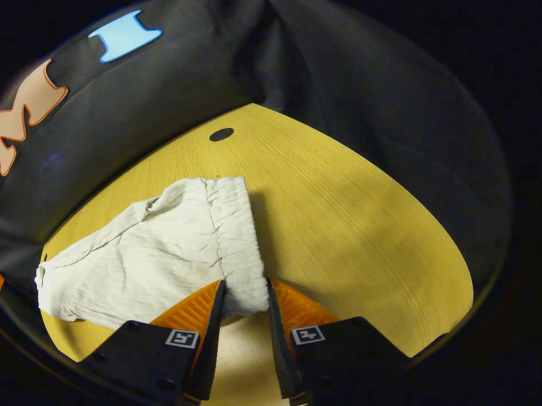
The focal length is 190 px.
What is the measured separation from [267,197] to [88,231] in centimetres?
41.2

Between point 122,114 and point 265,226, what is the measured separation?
0.438m

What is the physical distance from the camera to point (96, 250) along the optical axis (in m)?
0.170

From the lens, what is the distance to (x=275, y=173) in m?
0.208

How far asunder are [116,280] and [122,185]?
293mm

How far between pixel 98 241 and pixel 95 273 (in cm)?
6.6

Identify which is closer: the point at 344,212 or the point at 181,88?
the point at 344,212

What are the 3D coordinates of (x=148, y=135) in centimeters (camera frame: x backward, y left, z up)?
(-35.4, 30.2, 20.2)

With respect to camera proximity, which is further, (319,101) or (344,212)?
(319,101)

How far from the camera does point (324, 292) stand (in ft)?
0.385

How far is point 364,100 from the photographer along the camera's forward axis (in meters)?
0.335

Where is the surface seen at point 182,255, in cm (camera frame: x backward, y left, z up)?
(-15.1, 8.3, -5.7)

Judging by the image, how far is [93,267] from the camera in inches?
5.62

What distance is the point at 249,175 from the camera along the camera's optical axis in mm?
219

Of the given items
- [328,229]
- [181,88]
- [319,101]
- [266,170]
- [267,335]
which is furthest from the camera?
[319,101]

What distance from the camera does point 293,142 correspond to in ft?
0.796

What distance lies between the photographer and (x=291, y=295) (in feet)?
0.331

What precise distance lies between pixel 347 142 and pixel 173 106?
19.50 inches

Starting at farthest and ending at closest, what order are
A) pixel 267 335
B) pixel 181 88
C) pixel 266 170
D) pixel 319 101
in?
pixel 319 101
pixel 181 88
pixel 266 170
pixel 267 335

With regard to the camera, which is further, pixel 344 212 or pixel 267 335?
pixel 344 212

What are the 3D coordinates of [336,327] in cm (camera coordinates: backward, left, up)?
(-5.9, -3.2, -6.2)

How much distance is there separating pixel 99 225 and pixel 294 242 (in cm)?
38.8

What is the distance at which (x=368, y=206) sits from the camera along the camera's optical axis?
0.512ft
